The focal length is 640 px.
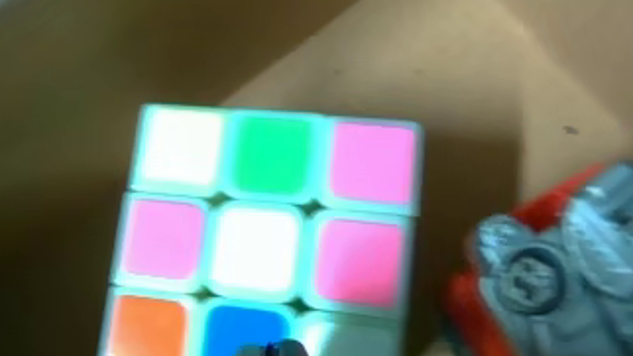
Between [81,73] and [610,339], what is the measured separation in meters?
0.11

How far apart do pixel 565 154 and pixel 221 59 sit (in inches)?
3.72

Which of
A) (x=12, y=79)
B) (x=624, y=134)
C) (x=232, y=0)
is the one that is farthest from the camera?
(x=624, y=134)

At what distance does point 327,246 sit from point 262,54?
7.6cm

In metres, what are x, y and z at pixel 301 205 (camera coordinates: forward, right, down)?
(0.121, -0.003, 0.005)

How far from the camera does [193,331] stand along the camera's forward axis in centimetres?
11.8

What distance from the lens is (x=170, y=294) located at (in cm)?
12.0

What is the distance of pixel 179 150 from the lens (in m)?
0.12

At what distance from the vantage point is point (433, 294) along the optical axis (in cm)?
17.2

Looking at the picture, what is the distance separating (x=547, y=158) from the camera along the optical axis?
17.5 centimetres

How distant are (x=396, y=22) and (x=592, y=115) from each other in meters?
0.06

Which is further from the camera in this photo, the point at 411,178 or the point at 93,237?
the point at 93,237

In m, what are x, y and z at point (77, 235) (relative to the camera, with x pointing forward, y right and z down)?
(0.183, -0.070, 0.017)

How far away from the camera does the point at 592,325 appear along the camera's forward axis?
0.11 m

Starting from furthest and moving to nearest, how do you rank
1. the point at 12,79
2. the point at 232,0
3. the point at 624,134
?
1. the point at 624,134
2. the point at 232,0
3. the point at 12,79

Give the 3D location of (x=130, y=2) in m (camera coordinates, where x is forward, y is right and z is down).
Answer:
(0.122, -0.037, -0.034)

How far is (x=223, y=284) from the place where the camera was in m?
0.12

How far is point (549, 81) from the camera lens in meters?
0.18

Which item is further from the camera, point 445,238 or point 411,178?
point 445,238

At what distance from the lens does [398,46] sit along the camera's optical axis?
0.612 feet

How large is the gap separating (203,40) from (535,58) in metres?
0.09

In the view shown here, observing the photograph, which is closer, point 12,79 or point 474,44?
point 12,79
